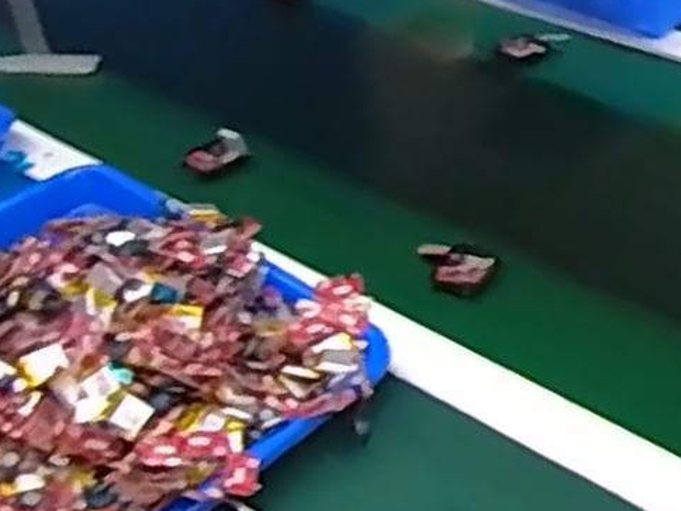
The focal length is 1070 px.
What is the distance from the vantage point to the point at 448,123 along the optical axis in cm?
140.6

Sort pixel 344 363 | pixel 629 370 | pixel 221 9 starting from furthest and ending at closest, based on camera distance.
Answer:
pixel 221 9, pixel 629 370, pixel 344 363

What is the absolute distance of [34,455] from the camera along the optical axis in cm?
58.1

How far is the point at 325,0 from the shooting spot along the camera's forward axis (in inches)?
43.22

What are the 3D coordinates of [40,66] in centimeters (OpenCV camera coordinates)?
(-26.3, -16.9, 102.4)

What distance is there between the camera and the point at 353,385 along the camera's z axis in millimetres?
593

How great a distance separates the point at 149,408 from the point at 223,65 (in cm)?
78.9

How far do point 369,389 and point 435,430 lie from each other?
4.3 cm

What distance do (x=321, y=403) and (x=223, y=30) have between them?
79.7cm

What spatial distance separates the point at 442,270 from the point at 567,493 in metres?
0.186

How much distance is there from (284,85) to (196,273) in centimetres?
74.8

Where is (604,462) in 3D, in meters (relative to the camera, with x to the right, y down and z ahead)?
(0.145, 0.115, 0.577)

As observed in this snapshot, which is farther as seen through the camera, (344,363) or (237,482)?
(344,363)

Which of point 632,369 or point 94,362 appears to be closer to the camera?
point 94,362

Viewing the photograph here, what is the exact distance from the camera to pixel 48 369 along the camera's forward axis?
595mm

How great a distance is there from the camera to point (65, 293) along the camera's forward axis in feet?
2.046

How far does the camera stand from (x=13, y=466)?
1.920 ft

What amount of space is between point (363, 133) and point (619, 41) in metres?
0.537

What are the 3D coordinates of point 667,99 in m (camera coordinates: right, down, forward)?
(0.299, -0.144, 0.951)

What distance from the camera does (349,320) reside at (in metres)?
0.637

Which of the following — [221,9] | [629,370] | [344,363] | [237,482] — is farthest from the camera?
[221,9]

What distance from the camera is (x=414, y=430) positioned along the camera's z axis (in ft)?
1.963

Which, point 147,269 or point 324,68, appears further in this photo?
point 324,68
